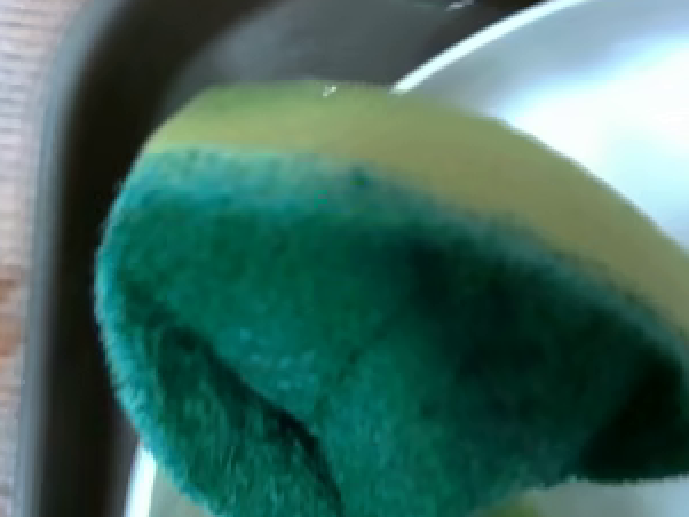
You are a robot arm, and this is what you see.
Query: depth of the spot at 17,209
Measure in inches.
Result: 4.9 in or so.
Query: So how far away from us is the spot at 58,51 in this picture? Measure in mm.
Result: Close to 120 mm.
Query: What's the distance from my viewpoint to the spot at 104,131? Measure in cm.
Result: I'd say 12.1 cm.
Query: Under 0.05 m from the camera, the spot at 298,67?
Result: nope
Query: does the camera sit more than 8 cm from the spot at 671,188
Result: yep
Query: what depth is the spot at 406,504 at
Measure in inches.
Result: 2.8 in.
